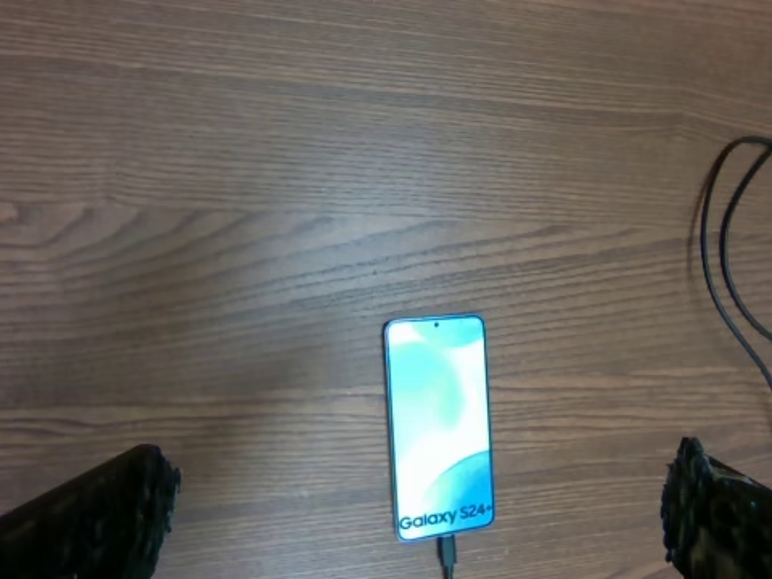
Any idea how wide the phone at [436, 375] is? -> 7.4cm
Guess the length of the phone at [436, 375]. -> 15.7cm
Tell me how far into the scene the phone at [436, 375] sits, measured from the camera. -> 37.5cm
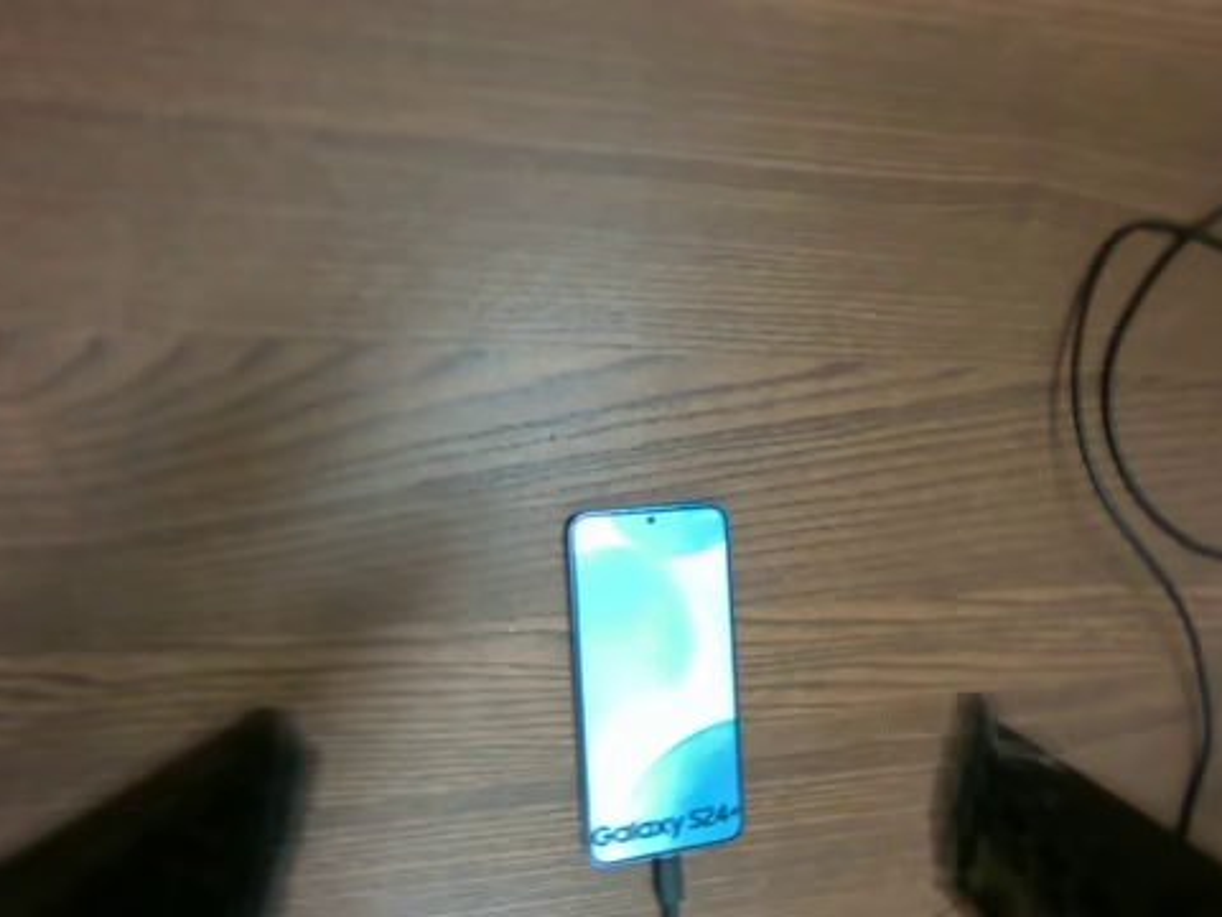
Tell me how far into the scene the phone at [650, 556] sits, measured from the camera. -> 37.3cm
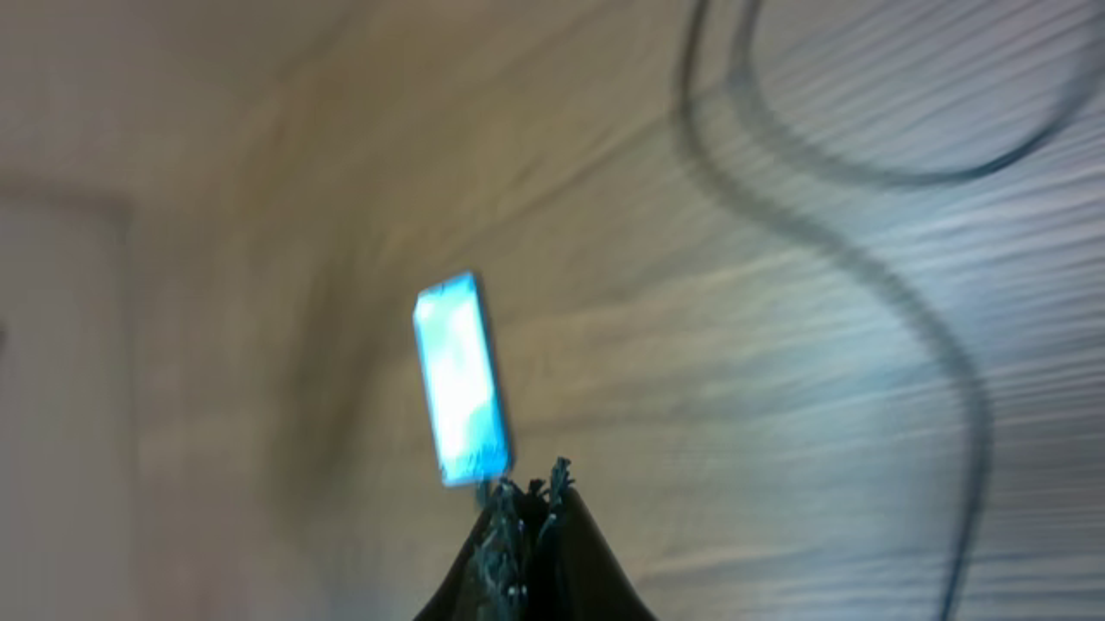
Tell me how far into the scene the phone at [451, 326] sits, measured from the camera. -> 46.9cm
